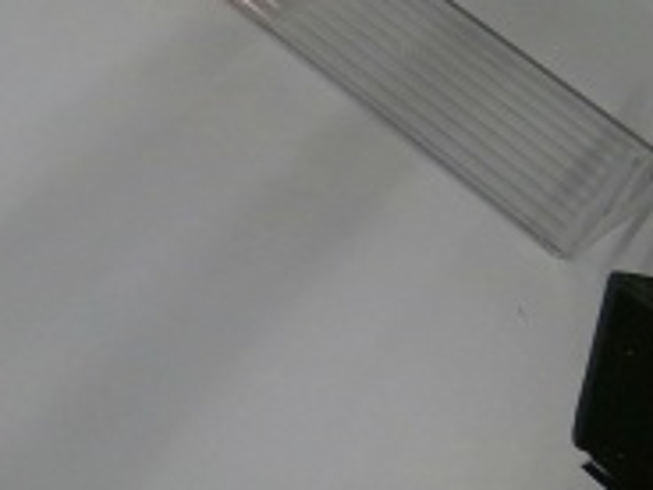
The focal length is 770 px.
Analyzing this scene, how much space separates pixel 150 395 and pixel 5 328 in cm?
6.2

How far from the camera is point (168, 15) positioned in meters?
0.383

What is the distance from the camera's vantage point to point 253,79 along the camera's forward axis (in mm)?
381

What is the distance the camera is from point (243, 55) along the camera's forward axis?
386 mm

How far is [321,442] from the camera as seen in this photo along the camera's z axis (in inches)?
11.82

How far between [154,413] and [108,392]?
19mm

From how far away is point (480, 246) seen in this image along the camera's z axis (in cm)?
37.5

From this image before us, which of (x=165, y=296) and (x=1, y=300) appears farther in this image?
(x=165, y=296)

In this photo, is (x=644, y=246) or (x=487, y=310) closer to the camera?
(x=487, y=310)

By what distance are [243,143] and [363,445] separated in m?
0.146

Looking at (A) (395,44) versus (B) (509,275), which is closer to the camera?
(B) (509,275)

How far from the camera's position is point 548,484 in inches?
12.80

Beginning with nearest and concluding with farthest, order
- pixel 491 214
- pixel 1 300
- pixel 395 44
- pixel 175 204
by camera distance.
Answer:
pixel 1 300 < pixel 175 204 < pixel 491 214 < pixel 395 44

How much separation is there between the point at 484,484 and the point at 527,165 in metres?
0.164

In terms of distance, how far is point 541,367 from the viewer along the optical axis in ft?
1.157

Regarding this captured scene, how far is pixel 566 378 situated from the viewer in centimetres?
35.4

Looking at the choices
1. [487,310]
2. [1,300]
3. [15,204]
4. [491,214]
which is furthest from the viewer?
[491,214]

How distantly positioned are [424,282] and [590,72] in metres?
0.179

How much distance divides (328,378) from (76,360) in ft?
0.331

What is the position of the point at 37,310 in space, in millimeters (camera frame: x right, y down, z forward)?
(-112, 25, 285)

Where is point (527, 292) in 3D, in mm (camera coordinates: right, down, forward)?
(87, 22, 370)

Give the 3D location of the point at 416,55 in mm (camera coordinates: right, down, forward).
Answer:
(43, -97, 421)

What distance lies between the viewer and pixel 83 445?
266 millimetres
